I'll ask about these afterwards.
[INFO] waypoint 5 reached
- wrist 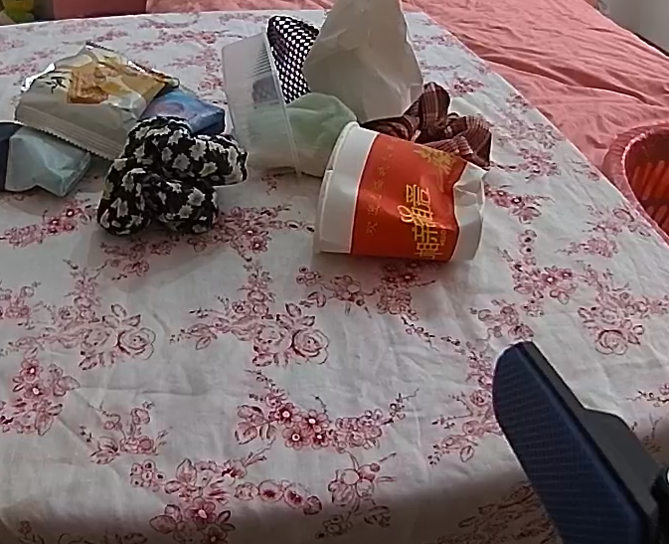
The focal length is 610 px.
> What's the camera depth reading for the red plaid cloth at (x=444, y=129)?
38.9cm
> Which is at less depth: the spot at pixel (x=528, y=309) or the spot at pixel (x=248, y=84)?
the spot at pixel (x=528, y=309)
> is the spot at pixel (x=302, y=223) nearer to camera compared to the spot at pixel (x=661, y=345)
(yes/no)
no
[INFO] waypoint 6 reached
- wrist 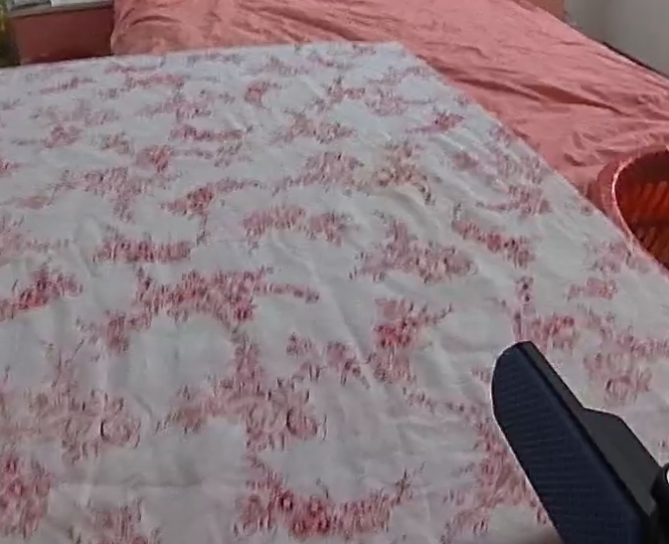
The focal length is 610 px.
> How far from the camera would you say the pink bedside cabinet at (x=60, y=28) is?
196.9cm
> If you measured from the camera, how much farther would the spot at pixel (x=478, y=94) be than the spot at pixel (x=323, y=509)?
106.9cm
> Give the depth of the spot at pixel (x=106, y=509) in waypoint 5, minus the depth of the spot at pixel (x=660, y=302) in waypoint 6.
-12.9cm
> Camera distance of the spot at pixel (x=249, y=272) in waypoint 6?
33.0cm
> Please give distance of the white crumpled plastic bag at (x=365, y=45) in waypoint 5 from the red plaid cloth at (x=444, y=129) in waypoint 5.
7.6cm
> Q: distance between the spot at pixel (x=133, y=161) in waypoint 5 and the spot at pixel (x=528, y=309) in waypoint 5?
21.7cm
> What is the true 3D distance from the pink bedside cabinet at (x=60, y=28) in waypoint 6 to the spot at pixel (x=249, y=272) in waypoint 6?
209.5cm
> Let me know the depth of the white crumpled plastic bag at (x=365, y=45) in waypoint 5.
38.0cm
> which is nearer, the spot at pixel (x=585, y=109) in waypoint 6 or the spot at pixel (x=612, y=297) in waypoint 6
the spot at pixel (x=612, y=297) in waypoint 6
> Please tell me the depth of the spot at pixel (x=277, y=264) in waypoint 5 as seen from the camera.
31.2cm
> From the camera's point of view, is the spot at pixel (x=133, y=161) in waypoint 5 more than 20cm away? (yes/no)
yes
